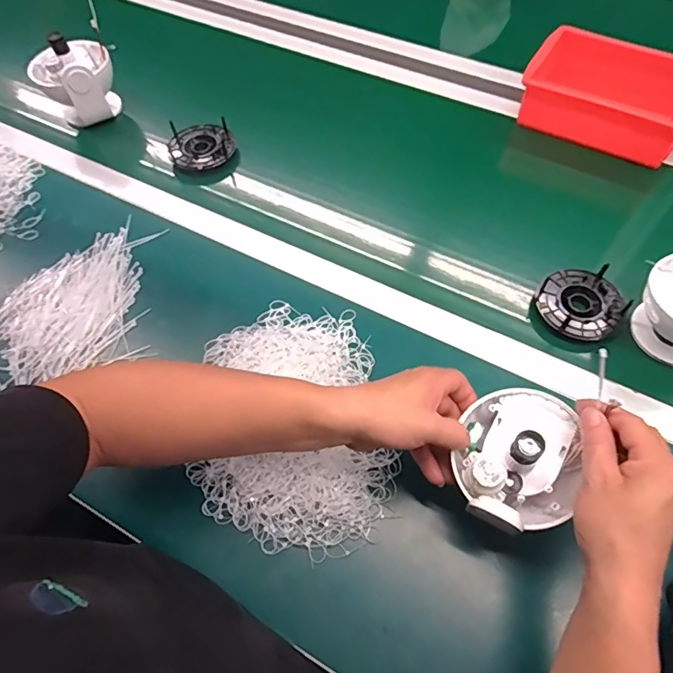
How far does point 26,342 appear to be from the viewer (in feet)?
1.898

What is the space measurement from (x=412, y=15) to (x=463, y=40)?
59.7cm

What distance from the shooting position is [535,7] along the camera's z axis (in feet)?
3.426

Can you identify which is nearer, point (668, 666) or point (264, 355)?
point (668, 666)

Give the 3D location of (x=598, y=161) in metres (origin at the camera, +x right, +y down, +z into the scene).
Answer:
(0.419, -0.277, 0.760)

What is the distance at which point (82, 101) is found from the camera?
2.532 feet

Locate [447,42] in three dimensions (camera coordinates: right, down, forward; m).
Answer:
(0.248, -0.649, 1.090)

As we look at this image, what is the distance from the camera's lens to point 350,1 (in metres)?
1.586

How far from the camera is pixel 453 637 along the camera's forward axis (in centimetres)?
39.7

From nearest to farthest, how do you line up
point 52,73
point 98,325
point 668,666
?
point 668,666, point 98,325, point 52,73

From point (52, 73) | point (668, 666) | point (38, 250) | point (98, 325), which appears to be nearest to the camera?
point (668, 666)

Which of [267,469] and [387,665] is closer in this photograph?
[387,665]

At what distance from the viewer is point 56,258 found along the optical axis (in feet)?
2.118

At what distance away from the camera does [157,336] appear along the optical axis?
584 millimetres

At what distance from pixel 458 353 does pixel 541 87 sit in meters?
0.440

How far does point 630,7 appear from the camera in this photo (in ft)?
3.337

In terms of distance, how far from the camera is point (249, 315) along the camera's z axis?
1.920ft

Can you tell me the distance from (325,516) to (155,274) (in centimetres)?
38.1

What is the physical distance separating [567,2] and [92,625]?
1318 millimetres

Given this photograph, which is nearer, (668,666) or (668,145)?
(668,666)

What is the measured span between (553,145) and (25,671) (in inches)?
34.32

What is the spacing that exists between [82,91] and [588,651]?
91.7 cm

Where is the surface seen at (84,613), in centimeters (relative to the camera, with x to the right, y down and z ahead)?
(-14.3, 15.8, 26.8)
